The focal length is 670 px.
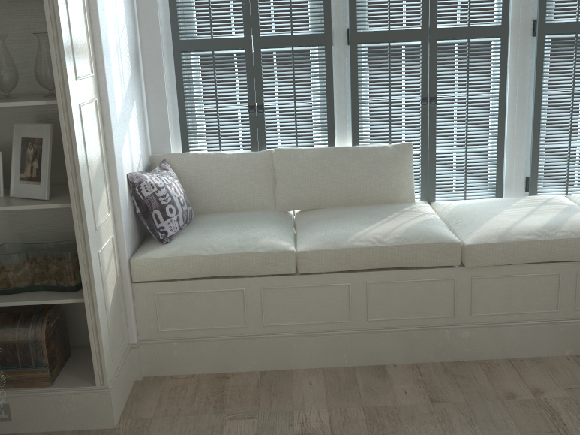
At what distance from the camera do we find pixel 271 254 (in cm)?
311

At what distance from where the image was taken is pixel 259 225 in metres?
3.40

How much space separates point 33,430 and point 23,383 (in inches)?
8.2

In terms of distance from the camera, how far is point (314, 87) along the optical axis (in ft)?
11.9

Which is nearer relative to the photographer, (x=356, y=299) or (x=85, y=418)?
(x=85, y=418)

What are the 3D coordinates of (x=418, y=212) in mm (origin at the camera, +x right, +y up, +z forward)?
(675, 28, 3494)

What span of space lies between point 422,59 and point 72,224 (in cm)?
201

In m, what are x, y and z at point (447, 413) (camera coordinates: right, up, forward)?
(0.67, -0.83, 2.85)

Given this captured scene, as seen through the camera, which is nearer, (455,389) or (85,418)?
(85,418)

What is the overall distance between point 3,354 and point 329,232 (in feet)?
5.08

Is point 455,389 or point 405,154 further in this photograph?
point 405,154

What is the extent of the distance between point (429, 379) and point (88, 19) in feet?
7.24

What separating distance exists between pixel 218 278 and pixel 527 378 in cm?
151

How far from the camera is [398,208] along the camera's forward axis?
140 inches

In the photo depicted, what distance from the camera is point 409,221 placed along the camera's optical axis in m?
3.33

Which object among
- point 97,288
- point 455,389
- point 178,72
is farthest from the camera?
point 178,72

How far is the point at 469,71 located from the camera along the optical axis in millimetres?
3637

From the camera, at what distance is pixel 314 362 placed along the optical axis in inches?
129

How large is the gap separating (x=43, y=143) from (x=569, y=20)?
111 inches

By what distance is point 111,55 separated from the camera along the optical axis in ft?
9.73

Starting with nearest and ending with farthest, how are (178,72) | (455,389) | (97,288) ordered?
1. (97,288)
2. (455,389)
3. (178,72)

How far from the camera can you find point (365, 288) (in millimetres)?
3175

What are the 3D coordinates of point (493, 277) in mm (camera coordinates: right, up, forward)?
(966, -285, 3163)
